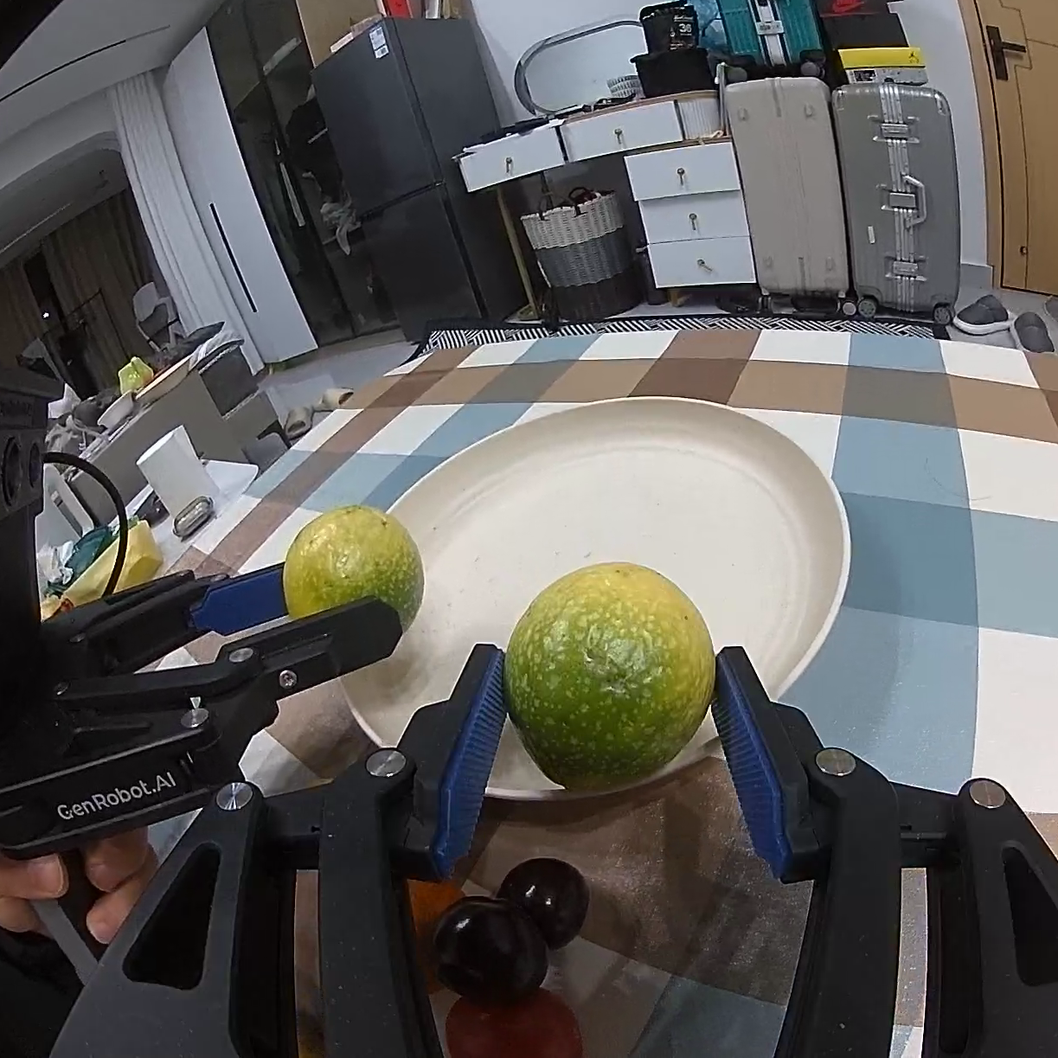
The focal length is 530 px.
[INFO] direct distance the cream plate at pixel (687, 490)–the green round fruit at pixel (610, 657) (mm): 142
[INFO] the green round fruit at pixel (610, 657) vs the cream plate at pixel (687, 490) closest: green round fruit
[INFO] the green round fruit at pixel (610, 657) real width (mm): 46
